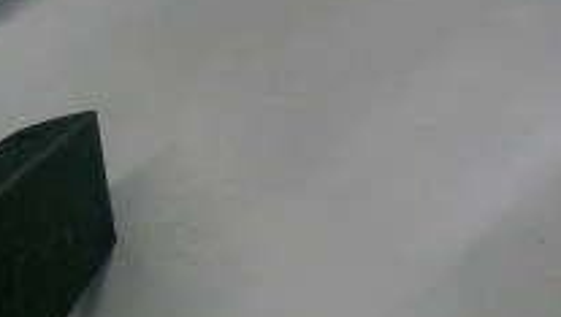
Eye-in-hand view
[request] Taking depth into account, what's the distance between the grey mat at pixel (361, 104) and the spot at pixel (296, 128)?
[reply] roughly 13 mm
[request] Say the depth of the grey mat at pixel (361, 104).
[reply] roughly 109 mm
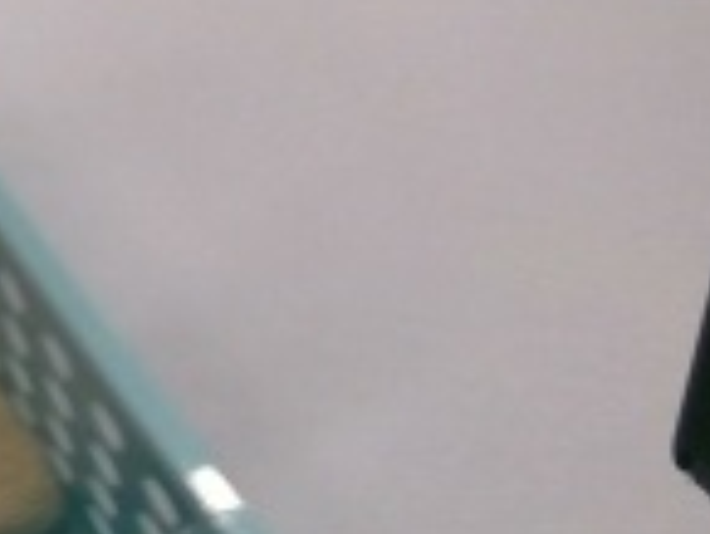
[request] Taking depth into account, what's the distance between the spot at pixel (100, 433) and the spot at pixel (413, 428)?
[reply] roughly 98 mm
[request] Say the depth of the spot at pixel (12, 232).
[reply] roughly 165 mm
